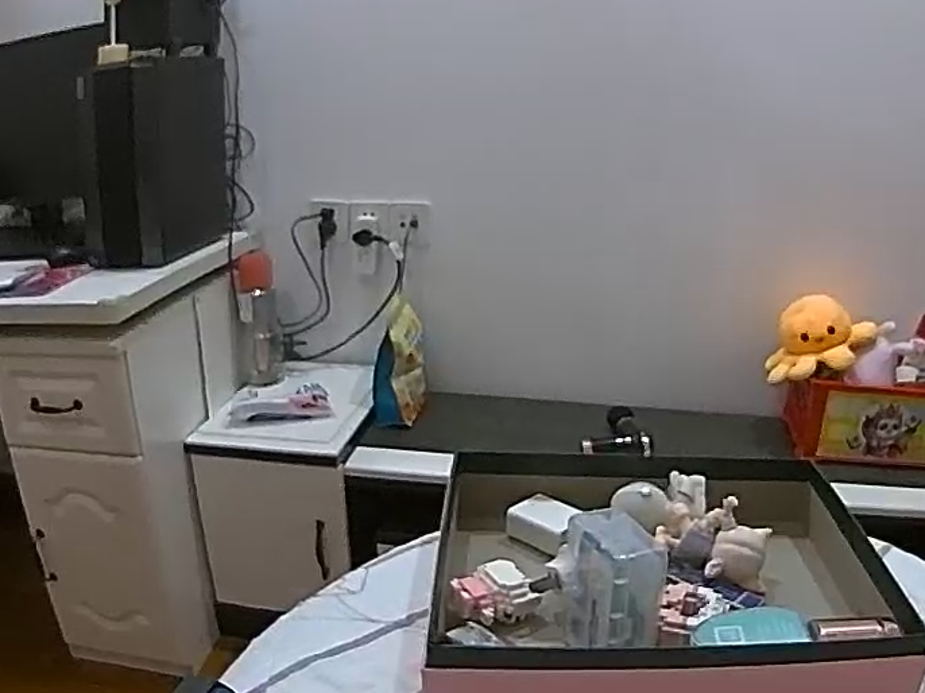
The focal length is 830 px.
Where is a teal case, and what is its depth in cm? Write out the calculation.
Location: (754, 630)
Edges: (697, 627), (807, 623)
Span in the image = sqrt((807 - 697)^2 + (627 - 623)^2) = 110 px
Actual span ≈ 6.6 cm
Depth = focal length * actual span / span in the image = 830 * 6.6 / 110 = 49.8 cm
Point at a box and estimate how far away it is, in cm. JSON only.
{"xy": [673, 690], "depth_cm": 42.6}
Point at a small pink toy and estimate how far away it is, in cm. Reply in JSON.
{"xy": [491, 596], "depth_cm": 51.1}
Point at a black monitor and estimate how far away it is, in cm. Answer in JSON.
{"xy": [15, 131], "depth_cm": 134.3}
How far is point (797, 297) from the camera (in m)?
1.61
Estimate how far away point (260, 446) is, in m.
1.36
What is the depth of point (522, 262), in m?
1.61
